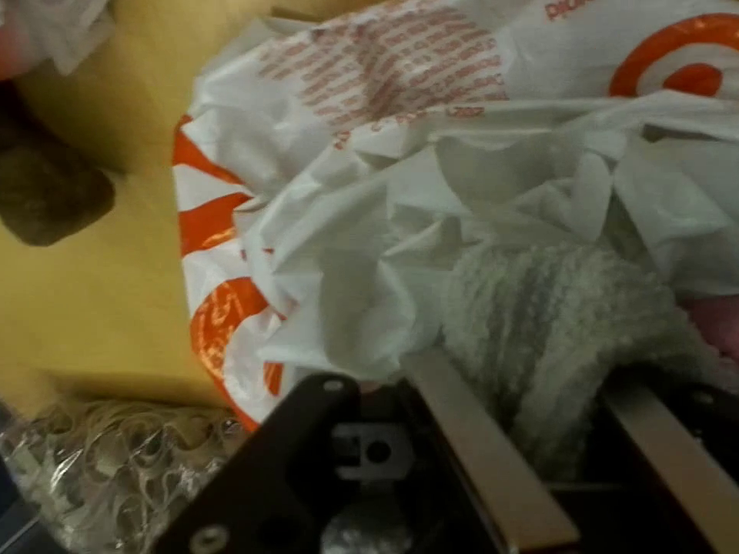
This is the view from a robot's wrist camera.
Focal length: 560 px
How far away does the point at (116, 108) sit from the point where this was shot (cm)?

Close to 27.0 cm.

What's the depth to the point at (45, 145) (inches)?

The point at (45, 145) sits about 10.3 in away.

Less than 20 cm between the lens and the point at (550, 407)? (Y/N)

Y

